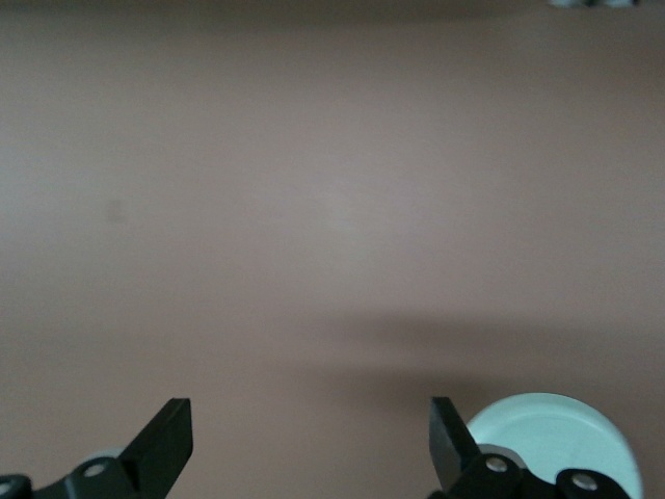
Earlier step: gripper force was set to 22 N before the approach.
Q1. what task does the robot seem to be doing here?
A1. Unclear, maybe handling the round object

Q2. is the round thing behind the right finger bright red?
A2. No, it's a pale mint or aqua colour.

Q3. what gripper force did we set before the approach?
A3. It was set to 22 N.

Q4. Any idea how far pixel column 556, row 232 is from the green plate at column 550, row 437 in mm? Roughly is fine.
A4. 202

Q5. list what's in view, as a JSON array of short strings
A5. ["two black gripper fingers", "pale mint round object", "plain beige-grey surface", "partly visible light object at the top edge"]

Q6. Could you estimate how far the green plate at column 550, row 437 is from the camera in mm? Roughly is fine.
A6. 386

